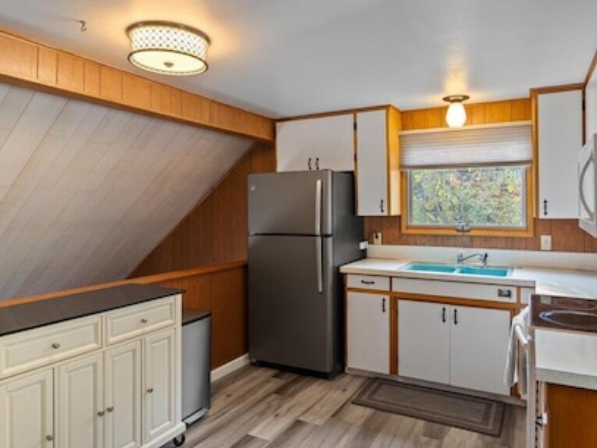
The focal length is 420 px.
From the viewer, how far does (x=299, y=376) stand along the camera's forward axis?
3507 mm

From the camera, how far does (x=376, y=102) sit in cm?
341

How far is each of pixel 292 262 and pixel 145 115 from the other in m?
1.57

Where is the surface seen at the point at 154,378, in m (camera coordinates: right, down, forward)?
(-0.79, 0.84, 2.40)

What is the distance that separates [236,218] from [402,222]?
1.74 meters

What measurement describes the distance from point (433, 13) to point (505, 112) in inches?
73.3

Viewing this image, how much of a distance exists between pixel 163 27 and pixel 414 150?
2.44 meters

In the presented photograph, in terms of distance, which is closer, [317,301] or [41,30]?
[41,30]

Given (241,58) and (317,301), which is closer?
(241,58)

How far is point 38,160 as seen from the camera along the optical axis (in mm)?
2836

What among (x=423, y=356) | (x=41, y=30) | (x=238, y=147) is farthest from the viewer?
(x=238, y=147)

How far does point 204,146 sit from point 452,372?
9.06 ft

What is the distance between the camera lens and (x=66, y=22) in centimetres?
194

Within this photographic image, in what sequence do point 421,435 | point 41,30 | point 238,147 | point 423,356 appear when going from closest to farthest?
1. point 41,30
2. point 421,435
3. point 423,356
4. point 238,147

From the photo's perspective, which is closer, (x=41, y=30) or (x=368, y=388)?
(x=41, y=30)

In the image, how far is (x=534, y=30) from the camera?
1970 millimetres

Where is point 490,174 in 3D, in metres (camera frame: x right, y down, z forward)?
(1.64, -0.43, 3.49)

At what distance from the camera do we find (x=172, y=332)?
250 cm

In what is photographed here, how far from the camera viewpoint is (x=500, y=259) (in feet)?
11.1

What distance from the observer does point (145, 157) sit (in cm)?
346

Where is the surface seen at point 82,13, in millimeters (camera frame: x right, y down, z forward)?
(-936, -918, 1849)

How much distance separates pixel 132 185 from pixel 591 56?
3.43m

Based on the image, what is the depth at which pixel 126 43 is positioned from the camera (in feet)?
7.13
